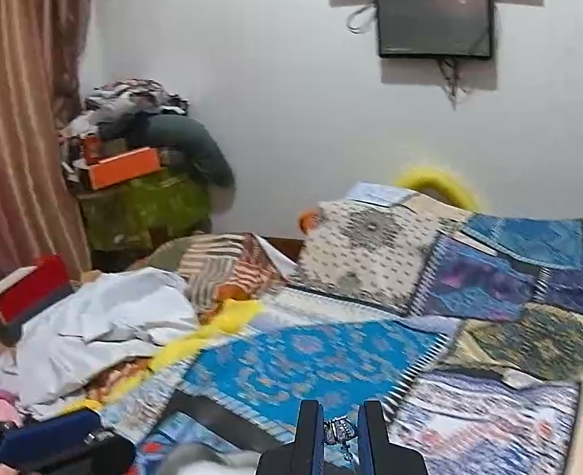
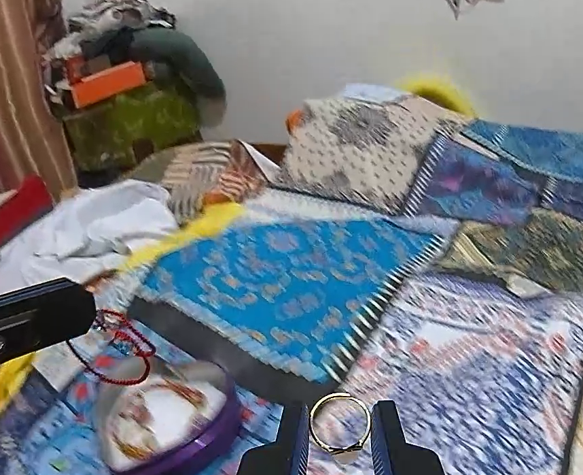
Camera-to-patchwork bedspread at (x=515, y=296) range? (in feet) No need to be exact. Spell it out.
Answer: One foot.
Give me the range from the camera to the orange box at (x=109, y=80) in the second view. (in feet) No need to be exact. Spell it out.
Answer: Five feet.
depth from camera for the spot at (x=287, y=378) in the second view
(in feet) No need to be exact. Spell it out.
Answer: One foot.
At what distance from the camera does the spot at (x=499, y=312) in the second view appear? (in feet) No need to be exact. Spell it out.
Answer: One foot.
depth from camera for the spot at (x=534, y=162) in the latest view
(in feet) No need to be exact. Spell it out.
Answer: Two feet.
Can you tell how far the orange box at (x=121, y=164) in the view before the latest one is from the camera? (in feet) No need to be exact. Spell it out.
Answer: Five feet.
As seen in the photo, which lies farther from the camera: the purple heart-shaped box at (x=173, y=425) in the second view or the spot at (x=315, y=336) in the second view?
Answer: The spot at (x=315, y=336) in the second view.
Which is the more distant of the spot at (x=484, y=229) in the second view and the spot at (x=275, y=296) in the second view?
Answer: The spot at (x=484, y=229) in the second view.
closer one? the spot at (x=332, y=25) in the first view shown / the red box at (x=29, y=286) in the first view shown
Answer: The red box at (x=29, y=286) in the first view shown.
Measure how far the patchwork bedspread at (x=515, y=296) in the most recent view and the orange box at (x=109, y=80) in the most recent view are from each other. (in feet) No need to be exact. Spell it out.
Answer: Five feet.
